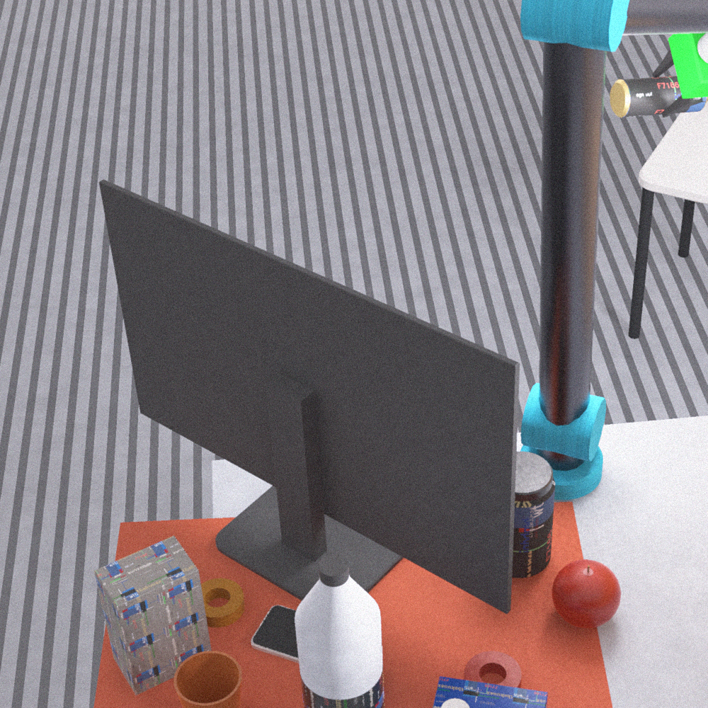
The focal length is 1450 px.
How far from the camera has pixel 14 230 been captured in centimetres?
406.5

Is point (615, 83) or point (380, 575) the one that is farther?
point (615, 83)

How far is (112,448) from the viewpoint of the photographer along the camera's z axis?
3342mm

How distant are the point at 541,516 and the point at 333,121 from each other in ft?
9.376

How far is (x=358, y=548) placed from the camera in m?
1.871

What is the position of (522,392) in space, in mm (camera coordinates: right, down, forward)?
(398, 91, 3432)

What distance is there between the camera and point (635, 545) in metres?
1.869

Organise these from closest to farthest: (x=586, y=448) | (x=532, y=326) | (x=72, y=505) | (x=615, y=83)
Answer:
(x=586, y=448) → (x=615, y=83) → (x=72, y=505) → (x=532, y=326)

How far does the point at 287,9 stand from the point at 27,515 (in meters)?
2.498

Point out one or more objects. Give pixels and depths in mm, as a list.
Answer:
- monitor [320, 408]: 1715 mm
- bottle [339, 641]: 1457 mm

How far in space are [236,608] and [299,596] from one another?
3.21 inches

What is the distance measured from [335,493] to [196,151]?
2.720 metres

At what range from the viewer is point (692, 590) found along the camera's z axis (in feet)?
5.927

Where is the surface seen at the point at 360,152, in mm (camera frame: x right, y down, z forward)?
(20, -597, 4310)

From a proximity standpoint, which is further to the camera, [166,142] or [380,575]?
[166,142]

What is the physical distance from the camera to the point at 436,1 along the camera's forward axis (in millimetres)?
5078

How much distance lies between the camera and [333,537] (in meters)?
1.889

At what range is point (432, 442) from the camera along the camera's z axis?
1611mm
